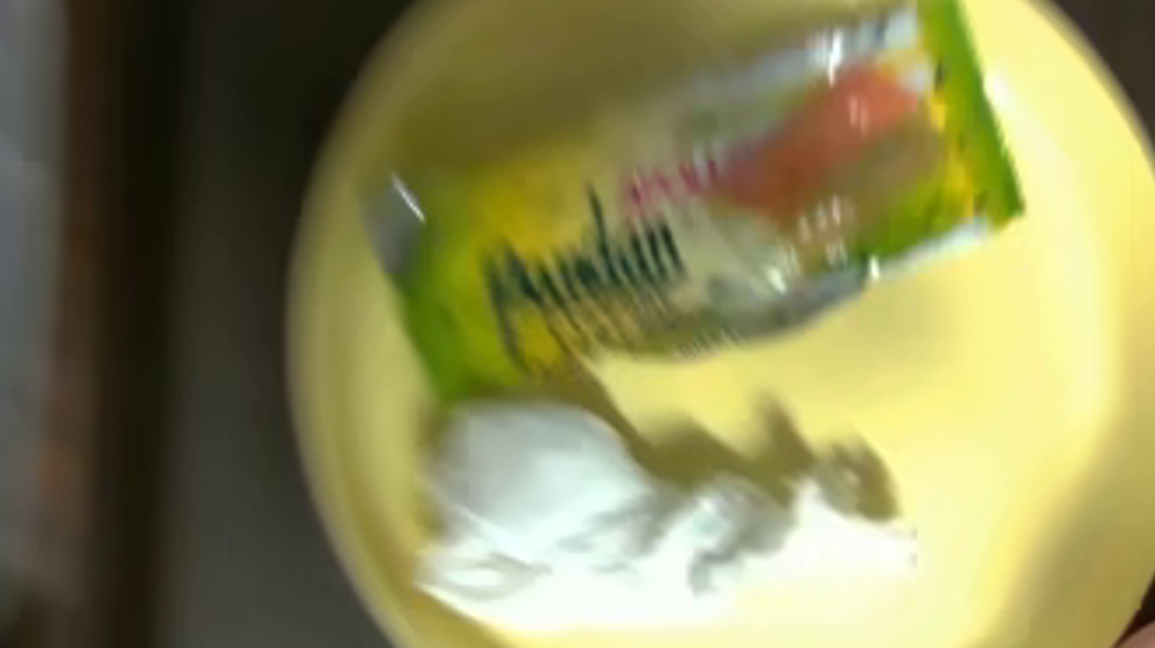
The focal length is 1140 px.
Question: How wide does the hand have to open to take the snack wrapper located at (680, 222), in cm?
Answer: Looks like 5.3 cm.

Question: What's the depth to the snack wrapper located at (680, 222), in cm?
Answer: I'd say 23.0 cm.

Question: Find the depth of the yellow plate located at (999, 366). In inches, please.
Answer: Its depth is about 10.0 in.

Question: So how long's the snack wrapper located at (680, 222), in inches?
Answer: About 5.1 in.

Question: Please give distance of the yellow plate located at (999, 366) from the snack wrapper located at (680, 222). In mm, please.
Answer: 80 mm

